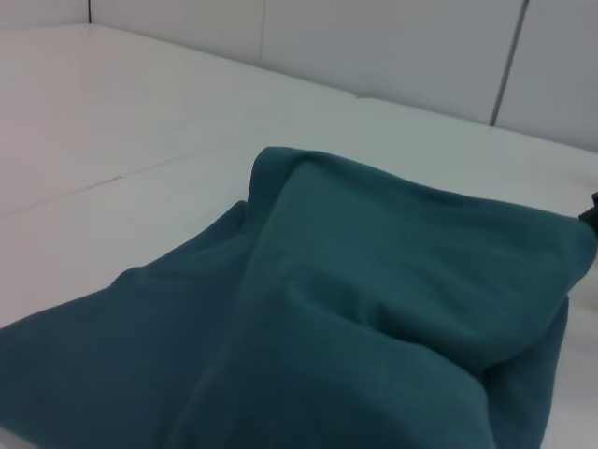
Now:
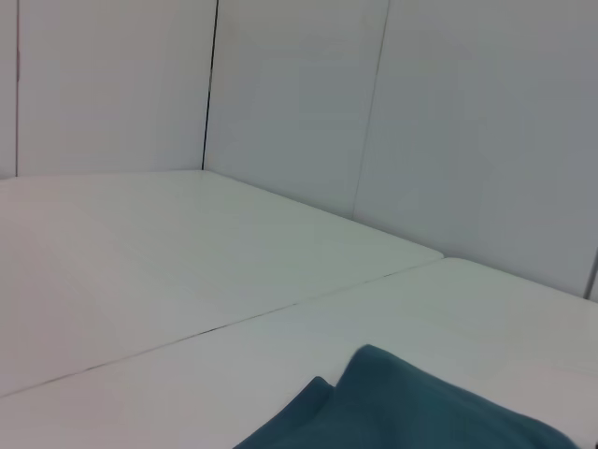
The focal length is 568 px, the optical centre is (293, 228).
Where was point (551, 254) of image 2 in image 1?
[460, 84]
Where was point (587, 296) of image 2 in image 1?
[493, 123]
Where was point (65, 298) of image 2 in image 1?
out of view
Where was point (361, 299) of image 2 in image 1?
[274, 142]
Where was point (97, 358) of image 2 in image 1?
out of view
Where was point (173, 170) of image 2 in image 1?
[56, 26]
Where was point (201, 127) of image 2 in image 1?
out of view
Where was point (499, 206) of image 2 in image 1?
[409, 38]
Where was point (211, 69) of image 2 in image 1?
out of view
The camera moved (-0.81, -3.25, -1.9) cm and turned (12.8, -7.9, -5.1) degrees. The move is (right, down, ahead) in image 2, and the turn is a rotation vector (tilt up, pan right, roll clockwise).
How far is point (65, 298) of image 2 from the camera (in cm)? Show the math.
Match in image 1: out of view, so can't triangulate
Depth by eye ~ 53.9 cm
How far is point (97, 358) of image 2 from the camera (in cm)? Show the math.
Match in image 1: out of view, so can't triangulate
Depth by eye ~ 44.6 cm
